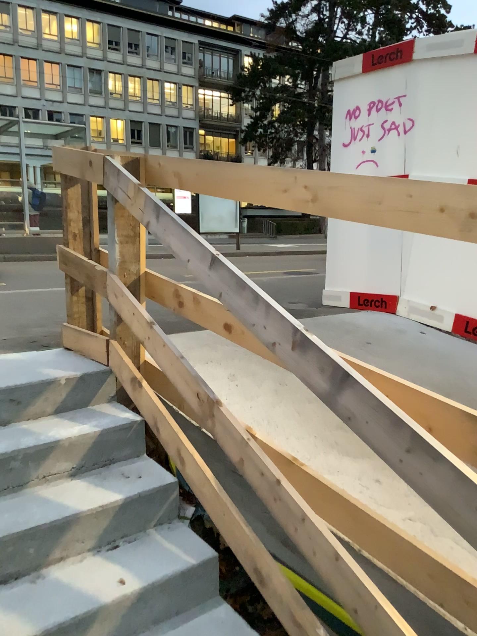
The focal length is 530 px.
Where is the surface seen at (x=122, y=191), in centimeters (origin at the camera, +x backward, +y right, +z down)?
(-220, -48, -50)

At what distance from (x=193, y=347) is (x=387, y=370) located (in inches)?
45.5

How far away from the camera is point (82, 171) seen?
2525 millimetres

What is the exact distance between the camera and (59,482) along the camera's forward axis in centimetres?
202

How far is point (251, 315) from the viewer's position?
64.0 inches

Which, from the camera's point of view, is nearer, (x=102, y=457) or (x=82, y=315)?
(x=102, y=457)

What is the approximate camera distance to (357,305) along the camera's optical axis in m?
4.57

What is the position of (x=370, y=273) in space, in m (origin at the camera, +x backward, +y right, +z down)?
(-4.53, 1.14, -0.32)

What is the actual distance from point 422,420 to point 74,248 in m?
2.01

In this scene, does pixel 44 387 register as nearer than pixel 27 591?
No

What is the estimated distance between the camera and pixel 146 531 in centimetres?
200

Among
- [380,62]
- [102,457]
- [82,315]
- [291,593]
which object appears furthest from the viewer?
[380,62]

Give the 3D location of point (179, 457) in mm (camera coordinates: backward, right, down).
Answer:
(-1991, -221, 551)

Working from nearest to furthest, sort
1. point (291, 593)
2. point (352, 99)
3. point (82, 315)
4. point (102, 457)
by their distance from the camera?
point (291, 593), point (102, 457), point (82, 315), point (352, 99)

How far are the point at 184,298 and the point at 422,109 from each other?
2.80m

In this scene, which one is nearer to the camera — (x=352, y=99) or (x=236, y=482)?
(x=236, y=482)

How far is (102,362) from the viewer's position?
2.53 m

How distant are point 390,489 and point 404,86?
10.7 ft

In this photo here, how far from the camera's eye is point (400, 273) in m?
4.30

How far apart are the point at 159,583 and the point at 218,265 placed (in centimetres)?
107

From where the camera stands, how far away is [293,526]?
154 centimetres

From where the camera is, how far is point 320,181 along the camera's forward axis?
1.53 m

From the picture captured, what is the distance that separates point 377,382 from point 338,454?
2.84 ft
